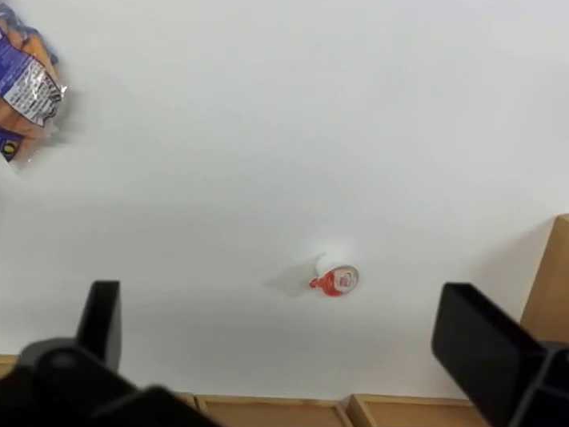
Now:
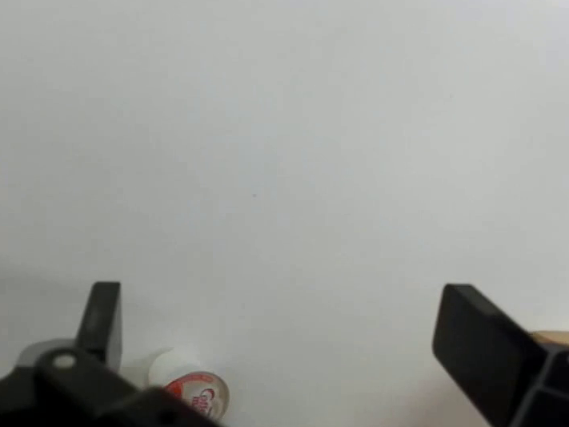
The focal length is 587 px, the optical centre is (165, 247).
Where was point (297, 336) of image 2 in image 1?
[397, 239]
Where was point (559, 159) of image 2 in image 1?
[568, 112]
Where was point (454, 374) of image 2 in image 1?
on the gripper
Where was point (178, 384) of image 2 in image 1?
[331, 273]
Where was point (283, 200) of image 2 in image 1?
[382, 171]
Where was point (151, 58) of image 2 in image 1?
[304, 119]
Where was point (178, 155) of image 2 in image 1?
[322, 161]
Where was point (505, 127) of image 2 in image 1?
[524, 103]
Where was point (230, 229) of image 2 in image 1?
[353, 191]
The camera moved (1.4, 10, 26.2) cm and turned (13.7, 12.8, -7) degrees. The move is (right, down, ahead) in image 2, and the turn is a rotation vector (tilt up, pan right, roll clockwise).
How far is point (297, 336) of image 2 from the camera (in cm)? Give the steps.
In image 1: (397, 239)
Lens distortion: small
With the camera's turn undone = (397, 239) rotated by (-13.7, -12.8, 7) degrees = (251, 398)
Shift in y = 398 − 336 = 62 px
Pixels from centre = 398 − 247 = 151 px
Depth = (focal length × move down − pixels from centre × move ahead) / shift = (587 × 10 − 151 × 26.2) / 62 = (5870 − 3956.2) / 62 = 1913.8 / 62 = 30.9 cm
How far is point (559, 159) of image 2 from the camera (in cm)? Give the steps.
In image 1: (568, 112)
Lens distortion: small
With the camera's turn undone = (568, 112) rotated by (-13.7, -12.8, 7) degrees = (397, 298)
Shift in x = 397 − 559 = -162 px
Pixels from centre = 397 − 165 = 232 px
Depth = (focal length × move right − pixels from centre × move ahead) / shift = (587 × 1.4 − 232 × 26.2) / (-162) = (821.8 − 6078.4) / (-162) = -5256.6 / (-162) = 32.4 cm
